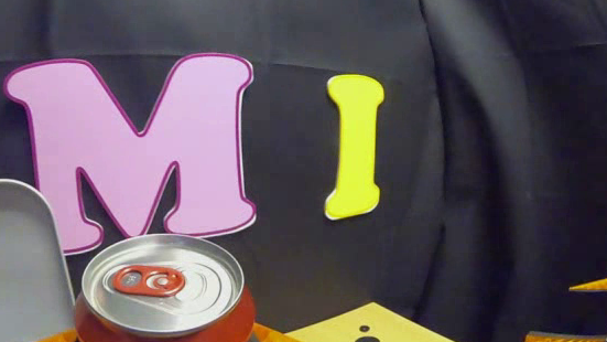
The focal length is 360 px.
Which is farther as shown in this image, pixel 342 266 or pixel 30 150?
pixel 342 266

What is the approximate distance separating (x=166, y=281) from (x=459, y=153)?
0.893 m

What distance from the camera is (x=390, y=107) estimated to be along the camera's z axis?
0.715 metres

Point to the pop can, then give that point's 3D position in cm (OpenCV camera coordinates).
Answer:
(164,341), at (-3.7, 5.9, 8.9)

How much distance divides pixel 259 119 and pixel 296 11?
233mm

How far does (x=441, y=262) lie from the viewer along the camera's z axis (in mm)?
936

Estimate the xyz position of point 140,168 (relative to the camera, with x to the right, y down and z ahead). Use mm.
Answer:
(-227, -5, 457)

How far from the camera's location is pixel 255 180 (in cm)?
57.0

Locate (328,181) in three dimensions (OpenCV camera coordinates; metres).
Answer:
(0.048, 0.021, 0.652)

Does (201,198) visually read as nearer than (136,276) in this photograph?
No

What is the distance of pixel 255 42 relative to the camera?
53.4 centimetres

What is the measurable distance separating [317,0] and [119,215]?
1.787ft

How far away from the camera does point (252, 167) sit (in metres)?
0.563

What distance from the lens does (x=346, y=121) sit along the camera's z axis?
0.652 metres

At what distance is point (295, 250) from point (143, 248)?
54.9cm

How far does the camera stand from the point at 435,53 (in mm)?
788

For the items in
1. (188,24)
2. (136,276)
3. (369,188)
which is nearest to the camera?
(136,276)

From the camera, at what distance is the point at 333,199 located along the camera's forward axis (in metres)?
0.667
